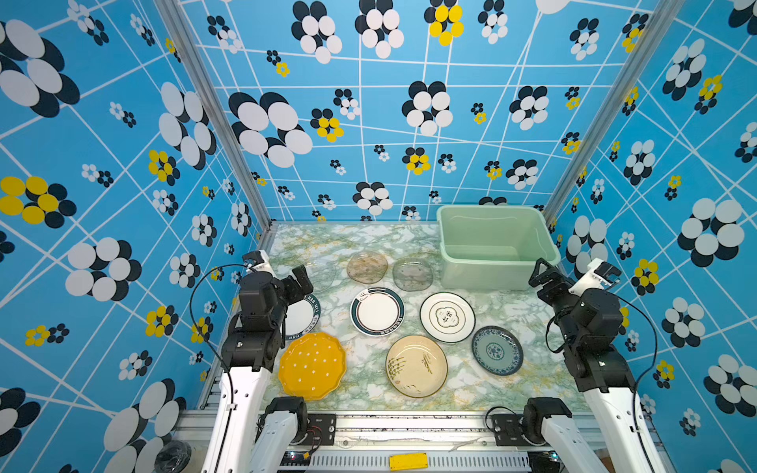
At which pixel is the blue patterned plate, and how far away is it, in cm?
(496, 349), 88.4 cm
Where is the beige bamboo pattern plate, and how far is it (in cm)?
(416, 365), 85.5 cm
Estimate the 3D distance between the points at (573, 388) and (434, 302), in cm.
45.1
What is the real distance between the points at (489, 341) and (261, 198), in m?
0.995
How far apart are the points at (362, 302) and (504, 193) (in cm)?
69.5
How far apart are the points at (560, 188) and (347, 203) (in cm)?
83.1
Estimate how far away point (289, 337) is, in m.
0.903
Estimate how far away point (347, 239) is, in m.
1.174
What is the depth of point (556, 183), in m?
1.113
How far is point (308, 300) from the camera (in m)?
0.988
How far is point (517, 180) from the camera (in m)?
1.109
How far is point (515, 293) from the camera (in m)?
1.020
